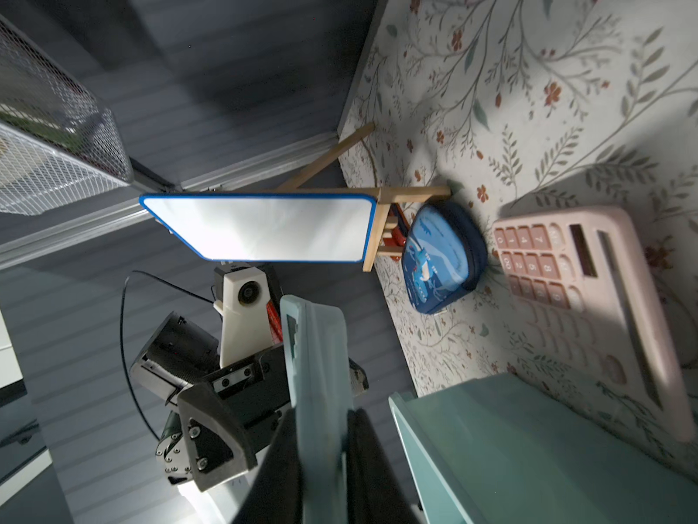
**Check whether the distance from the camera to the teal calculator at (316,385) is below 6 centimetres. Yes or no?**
No

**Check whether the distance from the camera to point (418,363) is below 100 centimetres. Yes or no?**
Yes

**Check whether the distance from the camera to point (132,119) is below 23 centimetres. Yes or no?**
No

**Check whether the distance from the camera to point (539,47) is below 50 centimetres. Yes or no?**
Yes

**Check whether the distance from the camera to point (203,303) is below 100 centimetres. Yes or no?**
Yes

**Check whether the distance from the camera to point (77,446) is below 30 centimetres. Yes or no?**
No

